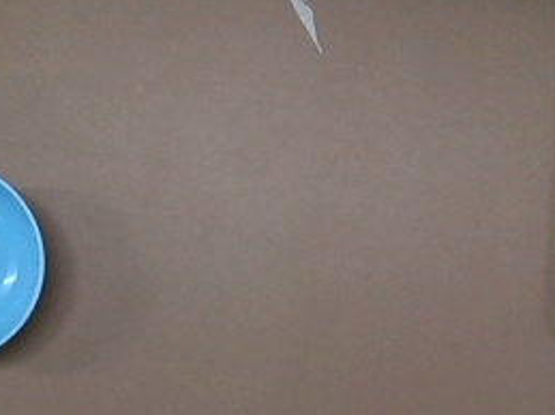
(1) how far away is the point at 41,202 from the camera in this shot
Solution: ~59.8 centimeters
(2) The point at 534,321 is how far from the camera?
Solution: ~60.6 centimeters
(3) Range to the point at 517,75?
Solution: ~62.2 centimeters
(4) please estimate depth for the point at 286,52
Solution: ~61.6 centimeters
(5) Give the 3D distance separating the point at 41,202 and the point at 243,253.
Solution: ~15.0 centimeters
